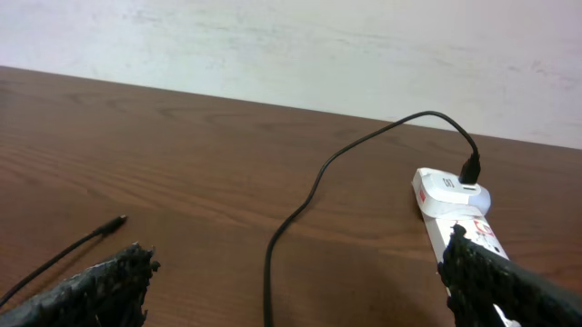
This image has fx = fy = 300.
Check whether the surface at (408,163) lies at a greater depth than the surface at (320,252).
yep
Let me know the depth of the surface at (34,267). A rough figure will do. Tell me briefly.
About 27 centimetres from the camera.
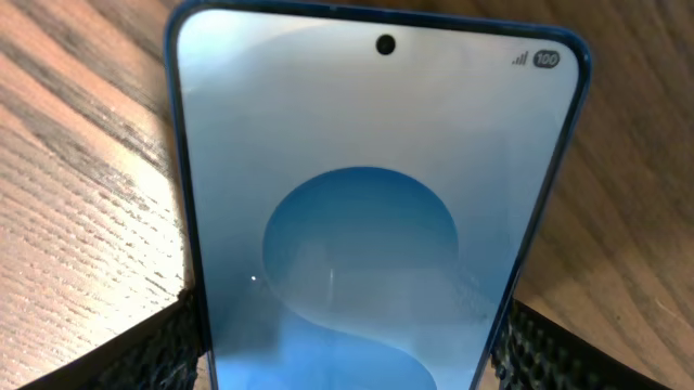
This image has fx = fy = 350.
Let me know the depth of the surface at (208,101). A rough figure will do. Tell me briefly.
About 7 centimetres from the camera.
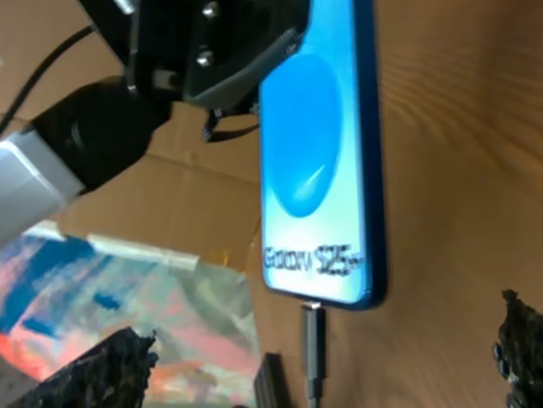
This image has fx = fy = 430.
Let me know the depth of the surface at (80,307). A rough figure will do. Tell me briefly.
About 100 centimetres from the camera.
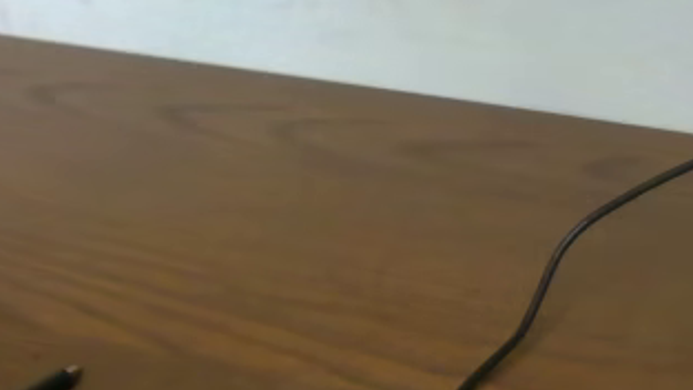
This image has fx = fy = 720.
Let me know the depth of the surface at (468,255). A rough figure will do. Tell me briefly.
About 42 centimetres from the camera.
